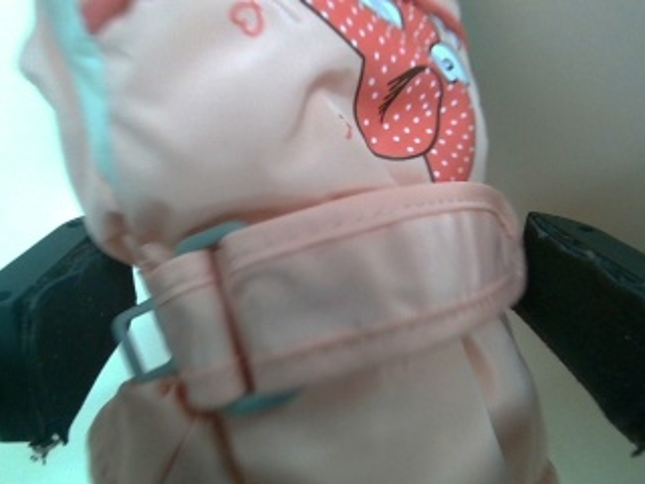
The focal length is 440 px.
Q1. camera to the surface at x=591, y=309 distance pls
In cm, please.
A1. around 8.0 centimeters

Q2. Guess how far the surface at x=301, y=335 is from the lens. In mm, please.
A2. around 63 millimeters

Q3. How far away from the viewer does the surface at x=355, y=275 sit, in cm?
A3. around 6.4 centimeters

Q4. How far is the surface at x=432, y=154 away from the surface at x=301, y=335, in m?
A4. around 0.038 meters

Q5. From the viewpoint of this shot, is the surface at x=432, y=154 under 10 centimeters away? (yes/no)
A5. yes

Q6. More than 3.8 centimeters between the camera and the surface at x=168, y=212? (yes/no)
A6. yes

